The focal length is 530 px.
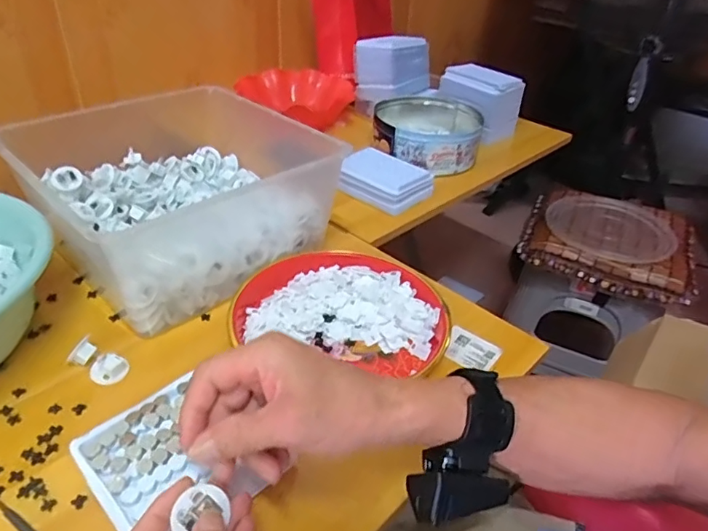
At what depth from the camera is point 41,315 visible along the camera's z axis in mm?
553

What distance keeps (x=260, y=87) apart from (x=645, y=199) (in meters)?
1.521

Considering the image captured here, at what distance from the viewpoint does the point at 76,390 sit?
1.552 ft

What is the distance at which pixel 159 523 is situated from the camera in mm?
290

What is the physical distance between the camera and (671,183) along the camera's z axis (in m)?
1.875

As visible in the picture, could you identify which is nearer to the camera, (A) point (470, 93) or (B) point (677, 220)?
(A) point (470, 93)

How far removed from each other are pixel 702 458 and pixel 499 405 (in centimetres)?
14.0

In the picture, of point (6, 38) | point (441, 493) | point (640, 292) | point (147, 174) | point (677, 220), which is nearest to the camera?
point (441, 493)

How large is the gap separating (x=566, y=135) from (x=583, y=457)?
31.77 inches

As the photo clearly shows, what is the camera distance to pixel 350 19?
1055mm

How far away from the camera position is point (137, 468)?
36.4 centimetres

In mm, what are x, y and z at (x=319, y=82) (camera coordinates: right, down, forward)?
(-71, -370, 1066)

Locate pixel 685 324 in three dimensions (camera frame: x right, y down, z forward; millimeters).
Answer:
(444, 79, 708)

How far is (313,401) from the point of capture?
1.004ft

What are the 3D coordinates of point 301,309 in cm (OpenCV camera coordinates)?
(-5.6, 4.7, 56.2)

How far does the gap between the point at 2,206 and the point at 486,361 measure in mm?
526

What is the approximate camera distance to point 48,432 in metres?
0.435

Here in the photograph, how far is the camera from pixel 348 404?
314 mm

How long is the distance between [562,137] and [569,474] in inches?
31.86

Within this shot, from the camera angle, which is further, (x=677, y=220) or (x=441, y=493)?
(x=677, y=220)

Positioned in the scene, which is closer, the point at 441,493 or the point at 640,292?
the point at 441,493

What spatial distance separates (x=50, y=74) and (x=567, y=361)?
108.0 cm

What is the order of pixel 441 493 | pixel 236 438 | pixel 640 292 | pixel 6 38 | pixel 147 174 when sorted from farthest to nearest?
pixel 640 292, pixel 6 38, pixel 147 174, pixel 441 493, pixel 236 438
